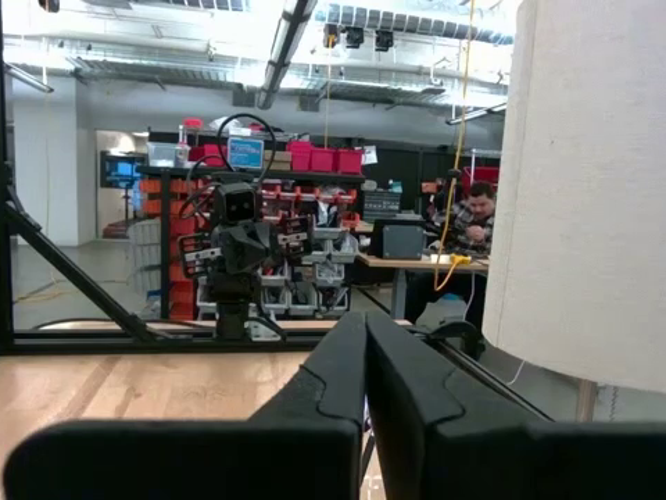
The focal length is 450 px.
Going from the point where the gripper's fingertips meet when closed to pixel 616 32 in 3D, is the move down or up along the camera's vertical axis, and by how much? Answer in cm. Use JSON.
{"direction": "up", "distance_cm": 13.3}

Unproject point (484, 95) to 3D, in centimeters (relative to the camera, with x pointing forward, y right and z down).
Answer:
(471.6, 157.7, -160.7)

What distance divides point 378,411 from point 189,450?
0.193 ft

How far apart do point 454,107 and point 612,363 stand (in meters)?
5.186

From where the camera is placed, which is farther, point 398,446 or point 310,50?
point 310,50

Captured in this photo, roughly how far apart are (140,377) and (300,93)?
4.563 meters

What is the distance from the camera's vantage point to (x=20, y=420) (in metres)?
0.482

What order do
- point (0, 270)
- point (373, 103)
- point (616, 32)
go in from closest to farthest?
point (616, 32)
point (0, 270)
point (373, 103)

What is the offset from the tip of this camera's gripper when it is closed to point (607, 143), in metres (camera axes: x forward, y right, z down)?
(0.136, 0.141, -0.076)

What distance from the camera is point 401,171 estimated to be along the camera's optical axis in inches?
171.78

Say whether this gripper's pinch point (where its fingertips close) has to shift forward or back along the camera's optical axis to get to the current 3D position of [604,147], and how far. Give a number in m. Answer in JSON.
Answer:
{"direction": "forward", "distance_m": 0.137}

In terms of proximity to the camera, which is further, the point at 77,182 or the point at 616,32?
the point at 77,182

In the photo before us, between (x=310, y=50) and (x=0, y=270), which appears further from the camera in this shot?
(x=310, y=50)

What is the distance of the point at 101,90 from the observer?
4613mm

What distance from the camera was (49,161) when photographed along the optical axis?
4480mm

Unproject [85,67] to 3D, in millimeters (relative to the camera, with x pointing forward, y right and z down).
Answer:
(4482, -2540, -1871)

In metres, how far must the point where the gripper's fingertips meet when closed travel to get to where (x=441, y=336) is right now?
0.730

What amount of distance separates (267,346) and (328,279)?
5.255 feet

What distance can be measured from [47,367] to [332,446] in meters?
0.727

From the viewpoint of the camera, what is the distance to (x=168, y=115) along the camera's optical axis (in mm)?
4772

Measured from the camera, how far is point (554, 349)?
10.64 inches

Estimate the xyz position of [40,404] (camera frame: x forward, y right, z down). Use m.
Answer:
(0.516, -0.348, 0.184)

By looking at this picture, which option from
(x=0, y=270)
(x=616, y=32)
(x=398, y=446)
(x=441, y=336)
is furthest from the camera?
(x=441, y=336)

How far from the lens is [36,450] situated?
0.034 meters

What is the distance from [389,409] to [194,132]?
303.9 cm

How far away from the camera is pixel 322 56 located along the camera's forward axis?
4.378m

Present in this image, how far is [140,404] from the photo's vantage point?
0.538m
